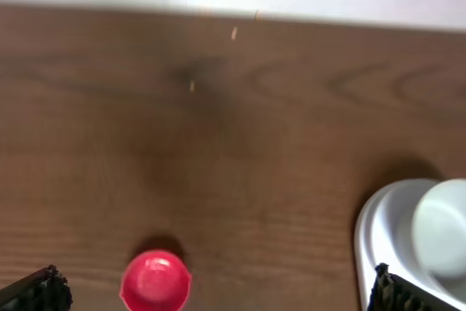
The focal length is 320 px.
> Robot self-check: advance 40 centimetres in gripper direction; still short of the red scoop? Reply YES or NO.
NO
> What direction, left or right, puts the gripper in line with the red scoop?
The answer is left.
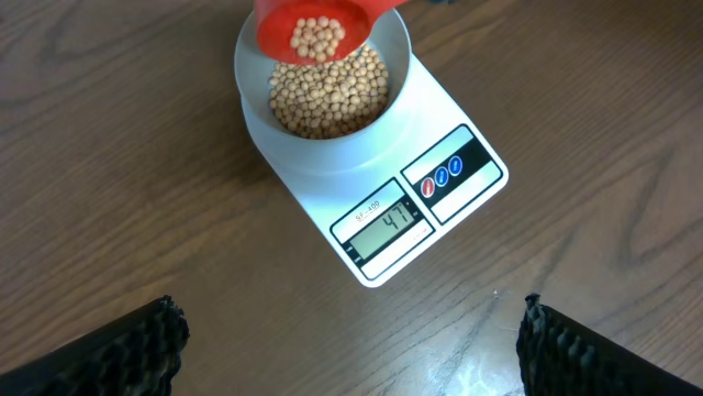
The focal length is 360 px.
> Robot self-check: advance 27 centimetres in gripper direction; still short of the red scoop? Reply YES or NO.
NO
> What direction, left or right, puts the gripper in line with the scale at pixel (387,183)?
The answer is right.
